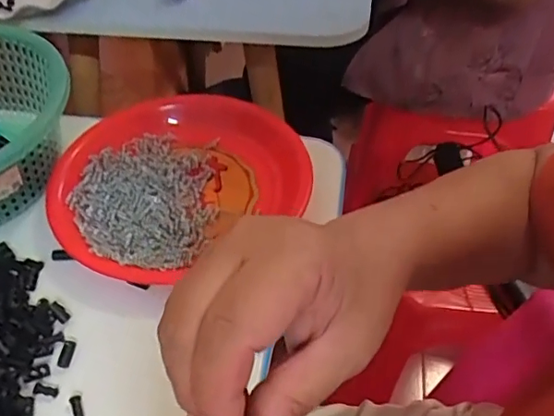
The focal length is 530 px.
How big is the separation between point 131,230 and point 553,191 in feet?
1.02

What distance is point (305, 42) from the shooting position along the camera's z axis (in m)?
0.56

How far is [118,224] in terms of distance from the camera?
44.3 cm

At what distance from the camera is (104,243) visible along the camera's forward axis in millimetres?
425

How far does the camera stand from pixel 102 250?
0.41 meters

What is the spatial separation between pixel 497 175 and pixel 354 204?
3.760ft

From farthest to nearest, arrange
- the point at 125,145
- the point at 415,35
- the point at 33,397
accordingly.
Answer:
1. the point at 415,35
2. the point at 125,145
3. the point at 33,397

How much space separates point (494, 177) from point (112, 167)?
335 millimetres

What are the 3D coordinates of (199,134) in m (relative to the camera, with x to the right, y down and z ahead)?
(-0.079, -0.075, 0.544)

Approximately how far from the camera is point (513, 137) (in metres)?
1.00

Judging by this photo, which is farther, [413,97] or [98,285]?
[413,97]

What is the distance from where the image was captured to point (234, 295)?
174 mm

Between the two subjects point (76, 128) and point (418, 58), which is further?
point (418, 58)

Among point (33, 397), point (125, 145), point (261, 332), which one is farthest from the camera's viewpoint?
point (125, 145)

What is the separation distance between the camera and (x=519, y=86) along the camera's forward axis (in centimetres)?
92.1

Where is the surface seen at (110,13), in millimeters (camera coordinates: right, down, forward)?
(-200, -232, 634)

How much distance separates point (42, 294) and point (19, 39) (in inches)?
10.27

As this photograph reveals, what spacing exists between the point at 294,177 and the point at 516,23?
0.57 m

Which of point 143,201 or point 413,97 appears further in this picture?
point 413,97

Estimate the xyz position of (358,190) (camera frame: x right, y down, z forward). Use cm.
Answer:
(22.2, -4.6, 145.8)

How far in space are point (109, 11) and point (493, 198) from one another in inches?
19.53

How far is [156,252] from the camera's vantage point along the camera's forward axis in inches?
16.64

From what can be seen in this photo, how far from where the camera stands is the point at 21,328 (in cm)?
38.1
